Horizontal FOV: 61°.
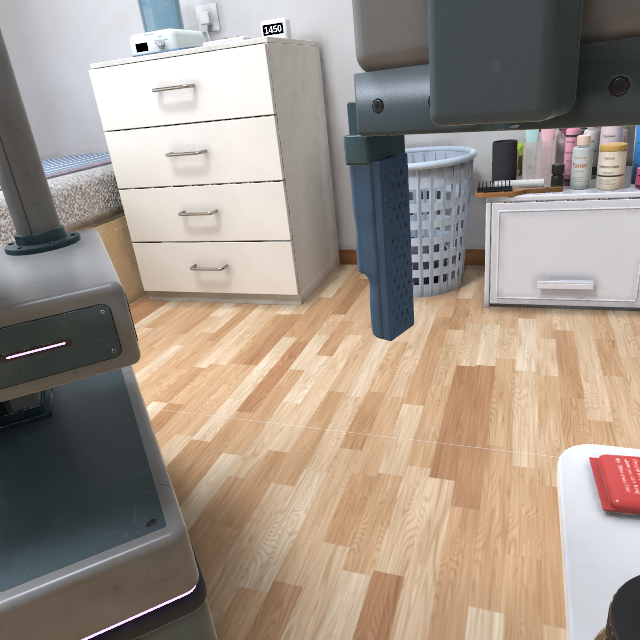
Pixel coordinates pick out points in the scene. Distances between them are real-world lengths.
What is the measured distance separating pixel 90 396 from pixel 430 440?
0.614m

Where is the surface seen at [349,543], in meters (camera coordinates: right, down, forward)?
(0.045, 0.343, 0.825)

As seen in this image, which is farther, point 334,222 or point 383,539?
point 334,222

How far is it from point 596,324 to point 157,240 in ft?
4.468

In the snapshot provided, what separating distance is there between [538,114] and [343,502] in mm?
858

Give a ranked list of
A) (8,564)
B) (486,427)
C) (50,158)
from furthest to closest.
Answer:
1. (50,158)
2. (486,427)
3. (8,564)

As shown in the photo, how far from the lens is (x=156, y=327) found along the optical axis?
5.601 ft

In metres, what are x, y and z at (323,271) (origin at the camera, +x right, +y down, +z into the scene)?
(0.013, -0.173, 1.921)

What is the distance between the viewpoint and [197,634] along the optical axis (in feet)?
1.941

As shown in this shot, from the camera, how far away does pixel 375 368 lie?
1.315 m

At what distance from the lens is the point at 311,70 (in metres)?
1.736

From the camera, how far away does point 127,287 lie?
191.5 cm

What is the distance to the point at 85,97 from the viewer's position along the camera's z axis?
2.175 m

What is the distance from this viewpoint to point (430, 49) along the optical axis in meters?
0.137

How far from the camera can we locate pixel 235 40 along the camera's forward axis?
5.085 ft

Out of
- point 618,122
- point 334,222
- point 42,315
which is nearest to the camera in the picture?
point 618,122

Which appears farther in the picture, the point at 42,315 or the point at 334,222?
the point at 334,222

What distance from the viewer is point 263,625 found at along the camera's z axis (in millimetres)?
714

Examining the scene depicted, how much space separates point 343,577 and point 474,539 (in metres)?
0.206

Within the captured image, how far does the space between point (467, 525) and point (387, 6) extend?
815 mm

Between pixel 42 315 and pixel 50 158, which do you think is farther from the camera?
pixel 50 158

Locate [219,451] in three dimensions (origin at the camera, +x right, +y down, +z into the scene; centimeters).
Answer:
(-20.1, 26.3, 107.5)

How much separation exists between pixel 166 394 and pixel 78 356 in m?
0.819
